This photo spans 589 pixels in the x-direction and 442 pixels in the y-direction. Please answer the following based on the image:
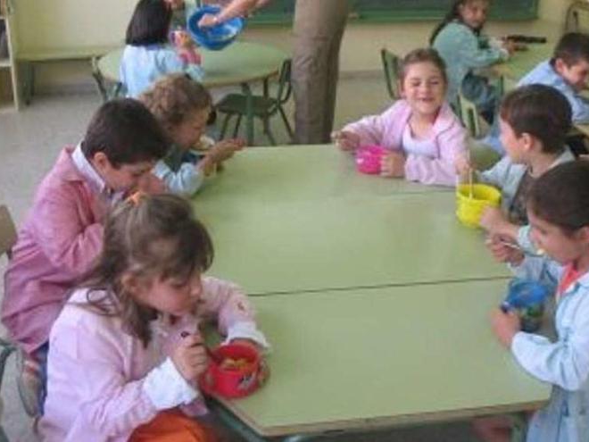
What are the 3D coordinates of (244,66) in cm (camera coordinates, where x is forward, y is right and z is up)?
(419, -26, 82)

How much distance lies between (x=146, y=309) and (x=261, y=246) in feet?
1.82

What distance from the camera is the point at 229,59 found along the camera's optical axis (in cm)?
432

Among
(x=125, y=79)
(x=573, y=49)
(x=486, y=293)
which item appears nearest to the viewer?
(x=486, y=293)

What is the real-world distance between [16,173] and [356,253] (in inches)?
120

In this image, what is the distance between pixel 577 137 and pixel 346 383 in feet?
7.98

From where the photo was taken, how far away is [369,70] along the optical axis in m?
6.67

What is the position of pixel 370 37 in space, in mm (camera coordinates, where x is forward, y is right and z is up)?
(6554, 638, 1537)

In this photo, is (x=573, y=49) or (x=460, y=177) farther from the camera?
(x=573, y=49)

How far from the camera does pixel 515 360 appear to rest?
1590mm

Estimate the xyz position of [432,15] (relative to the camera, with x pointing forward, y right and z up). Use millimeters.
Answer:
(6518, 1149, 1710)

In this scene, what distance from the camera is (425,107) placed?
269 cm

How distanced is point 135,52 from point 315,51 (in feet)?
3.19

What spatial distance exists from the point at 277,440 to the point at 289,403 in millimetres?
192

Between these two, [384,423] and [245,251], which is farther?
[245,251]

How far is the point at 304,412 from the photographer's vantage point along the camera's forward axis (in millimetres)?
1430

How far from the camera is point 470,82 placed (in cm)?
428

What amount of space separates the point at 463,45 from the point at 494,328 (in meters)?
2.78

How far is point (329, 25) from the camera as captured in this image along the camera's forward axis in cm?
425

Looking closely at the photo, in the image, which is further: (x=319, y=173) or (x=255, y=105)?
(x=255, y=105)

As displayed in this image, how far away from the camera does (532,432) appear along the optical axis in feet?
5.58

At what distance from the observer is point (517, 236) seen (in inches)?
80.0

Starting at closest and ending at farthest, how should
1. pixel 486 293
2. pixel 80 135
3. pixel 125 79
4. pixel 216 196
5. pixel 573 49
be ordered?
pixel 486 293 < pixel 216 196 < pixel 573 49 < pixel 125 79 < pixel 80 135
